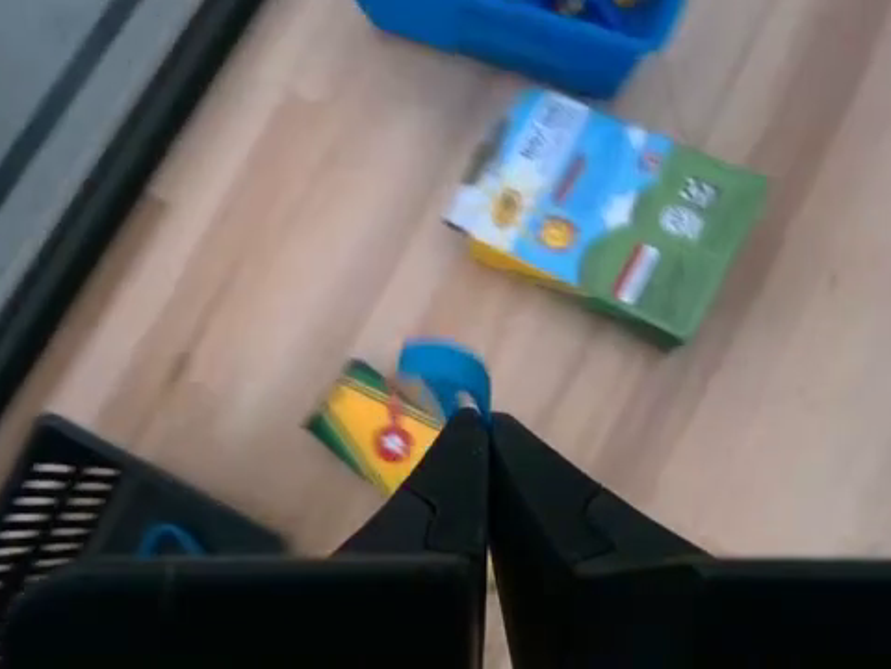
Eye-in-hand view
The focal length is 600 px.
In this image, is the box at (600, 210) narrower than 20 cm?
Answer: yes
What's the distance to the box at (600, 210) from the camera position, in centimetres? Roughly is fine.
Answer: The box at (600, 210) sits about 24 cm away.
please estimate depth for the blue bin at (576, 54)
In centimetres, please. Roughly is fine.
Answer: 24 cm, roughly.
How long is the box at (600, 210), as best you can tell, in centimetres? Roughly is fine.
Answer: Around 11 cm long.
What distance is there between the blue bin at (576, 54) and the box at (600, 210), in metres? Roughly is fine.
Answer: 0.06 m
